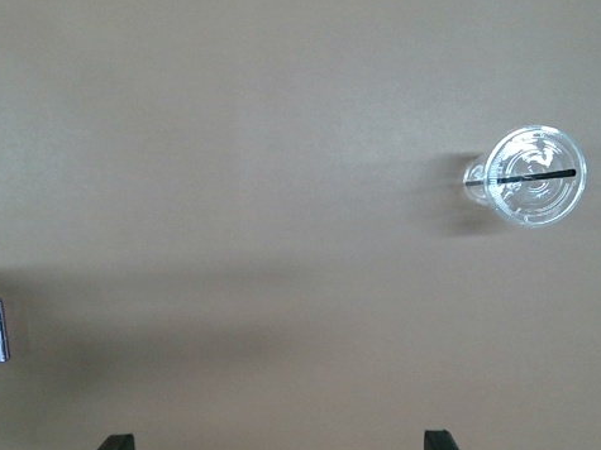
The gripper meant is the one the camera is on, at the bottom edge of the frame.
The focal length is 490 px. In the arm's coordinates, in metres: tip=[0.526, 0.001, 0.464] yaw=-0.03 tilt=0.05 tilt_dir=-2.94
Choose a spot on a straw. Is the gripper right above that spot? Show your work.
Straw: at (558, 175)
Going straight down, the gripper lands at: (319, 262)
Gap right in the picture ≈ 0.223 m
Gap up in the picture ≈ 0.101 m
Picture right, in the arm's axes = (cos(yaw), sin(yaw)) = (cos(-0.03), sin(-0.03)) = (1.000, -0.030)
Picture up, in the arm's axes = (-sin(yaw), cos(yaw)) = (0.030, 1.000)
Move = gap right · picture right + gap up · picture up = 0.223 · (1.000, -0.030) + 0.101 · (0.030, 1.000) = (0.226, 0.094) m
Target = tip + move = (0.526, 0.001) + (0.226, 0.094) = (0.752, 0.095) m
Distance to move = √(0.226² + 0.094²) = 0.245 m
Lined up (within 0.02 m)? 0.245 ≥ 0.02, so no
